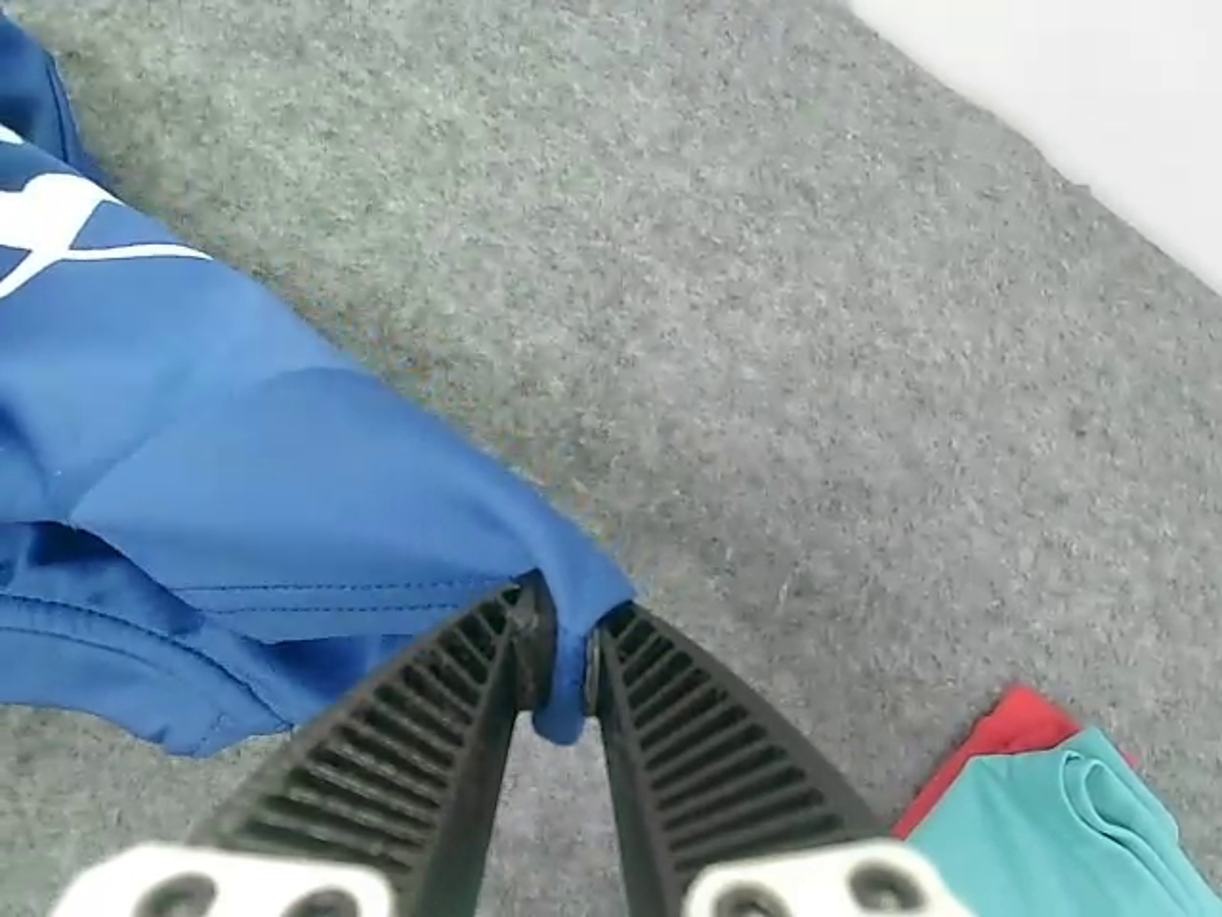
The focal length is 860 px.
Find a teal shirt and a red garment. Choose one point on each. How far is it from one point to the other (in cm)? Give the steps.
Teal shirt: pixel (1054, 831), depth ≈ 27.7 cm
Red garment: pixel (1024, 721), depth ≈ 32.2 cm
Offset across the image ≈ 2.5 cm
Depth offset = 32.2 − 27.7 = 4.5 cm
Total distance = √(offset across the image² + depth offset²) = √(2.5² + 4.5²) = 5.1 cm
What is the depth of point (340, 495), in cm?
14.8
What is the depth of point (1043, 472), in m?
0.36
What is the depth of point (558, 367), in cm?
31.1
